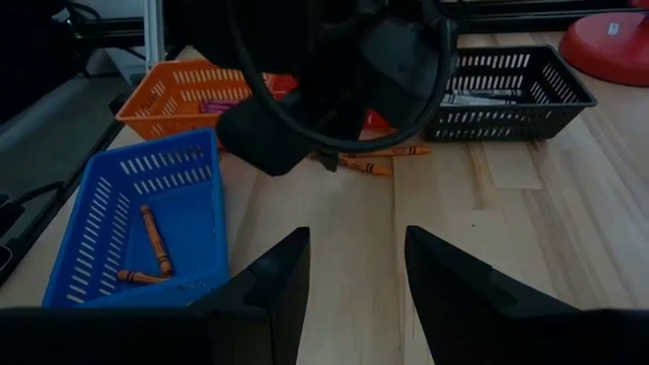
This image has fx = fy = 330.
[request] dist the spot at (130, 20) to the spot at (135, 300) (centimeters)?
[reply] ~54.7 centimeters
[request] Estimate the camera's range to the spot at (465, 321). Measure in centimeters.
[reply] Looks like 6.8 centimeters.
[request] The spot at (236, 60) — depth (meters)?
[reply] Approximately 0.136 meters.
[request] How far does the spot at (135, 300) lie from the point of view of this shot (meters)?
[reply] Looks like 0.210 meters.
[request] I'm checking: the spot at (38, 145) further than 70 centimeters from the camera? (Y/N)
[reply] Y
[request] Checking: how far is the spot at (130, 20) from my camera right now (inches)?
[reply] It's 22.2 inches away.
